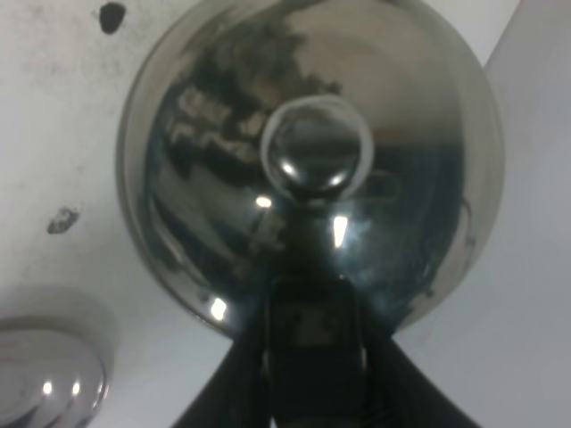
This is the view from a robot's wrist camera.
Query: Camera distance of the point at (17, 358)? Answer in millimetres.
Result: Around 222mm
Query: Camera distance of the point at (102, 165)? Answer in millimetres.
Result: Around 199mm
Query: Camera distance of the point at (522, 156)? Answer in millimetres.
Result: Around 341mm
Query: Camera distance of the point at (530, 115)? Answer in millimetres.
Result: Around 334mm
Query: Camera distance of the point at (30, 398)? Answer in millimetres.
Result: Around 239mm
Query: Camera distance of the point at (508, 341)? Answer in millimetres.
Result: Around 368mm
